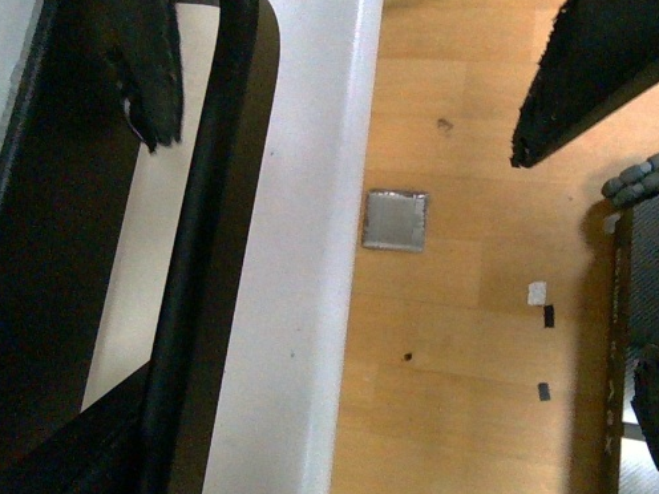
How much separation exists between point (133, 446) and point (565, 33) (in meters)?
0.09

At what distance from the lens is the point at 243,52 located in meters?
0.09

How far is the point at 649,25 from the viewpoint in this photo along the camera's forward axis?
0.07 m

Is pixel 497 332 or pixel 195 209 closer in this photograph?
pixel 195 209

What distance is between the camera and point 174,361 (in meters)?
0.08

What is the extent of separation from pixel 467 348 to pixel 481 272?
14.1cm

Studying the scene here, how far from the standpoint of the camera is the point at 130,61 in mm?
89

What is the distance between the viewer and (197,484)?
0.09 meters

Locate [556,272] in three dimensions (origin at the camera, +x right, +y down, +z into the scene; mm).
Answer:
(408, 47, 930)

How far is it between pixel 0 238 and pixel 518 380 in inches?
37.09

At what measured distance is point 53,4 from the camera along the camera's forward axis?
0.10 meters

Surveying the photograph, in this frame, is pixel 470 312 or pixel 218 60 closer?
pixel 218 60

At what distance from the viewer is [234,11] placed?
9.0cm

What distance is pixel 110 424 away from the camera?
0.08 metres

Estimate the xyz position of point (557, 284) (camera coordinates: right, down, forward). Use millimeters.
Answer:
(408, 68, 925)

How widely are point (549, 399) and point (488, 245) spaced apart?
0.952ft

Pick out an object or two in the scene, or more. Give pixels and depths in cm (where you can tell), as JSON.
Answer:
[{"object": "floor", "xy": [472, 340], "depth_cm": 95.3}, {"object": "black bar handle", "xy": [211, 234], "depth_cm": 8.5}, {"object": "drawer", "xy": [326, 299]}]

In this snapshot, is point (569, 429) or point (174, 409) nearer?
point (174, 409)
